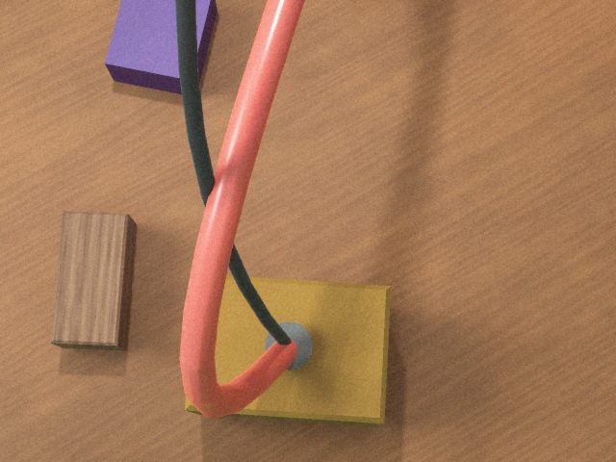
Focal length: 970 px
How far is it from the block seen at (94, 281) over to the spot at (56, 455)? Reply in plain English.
Approximately 79 millimeters.
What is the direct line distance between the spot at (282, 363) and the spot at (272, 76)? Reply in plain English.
My estimate is 128 millimeters.
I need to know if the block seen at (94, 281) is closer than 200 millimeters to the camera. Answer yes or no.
No
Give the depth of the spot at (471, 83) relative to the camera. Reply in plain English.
457 millimeters.
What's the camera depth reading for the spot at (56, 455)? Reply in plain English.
420 millimeters, roughly.
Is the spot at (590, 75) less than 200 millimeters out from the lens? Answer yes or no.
No
